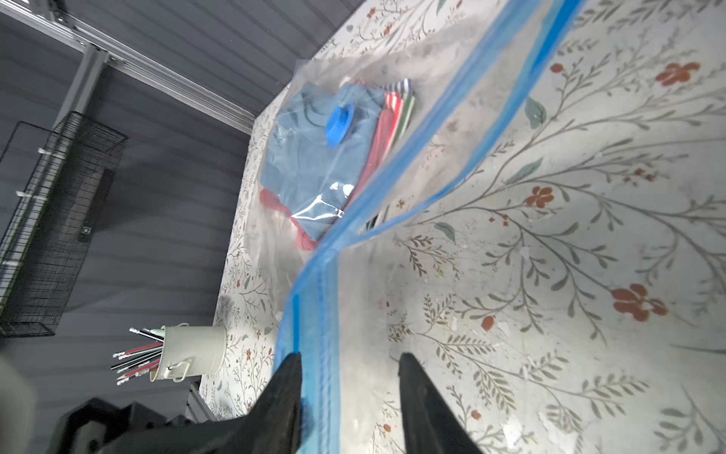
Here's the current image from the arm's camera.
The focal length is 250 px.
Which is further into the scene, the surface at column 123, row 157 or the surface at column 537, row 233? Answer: The surface at column 123, row 157 is the more distant one.
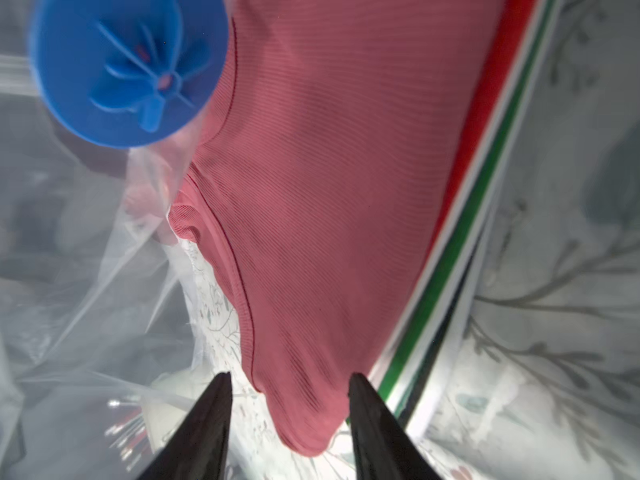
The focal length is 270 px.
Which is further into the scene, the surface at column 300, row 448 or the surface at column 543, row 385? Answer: The surface at column 300, row 448 is the more distant one.
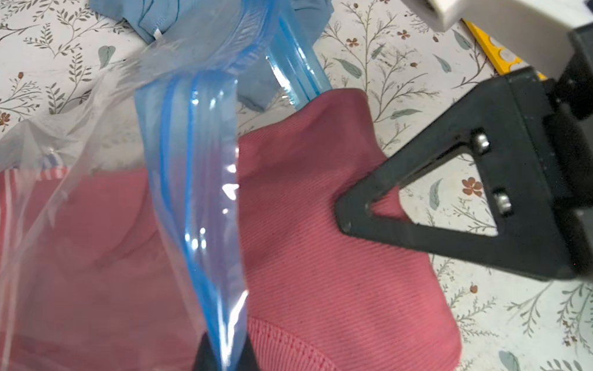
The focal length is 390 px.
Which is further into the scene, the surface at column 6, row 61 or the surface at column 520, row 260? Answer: The surface at column 6, row 61 is the more distant one.
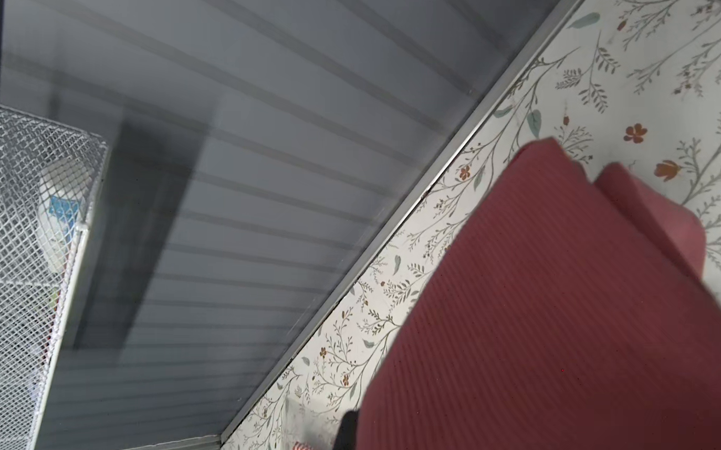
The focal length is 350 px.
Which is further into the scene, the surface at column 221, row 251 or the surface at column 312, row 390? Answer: The surface at column 312, row 390 is the more distant one.
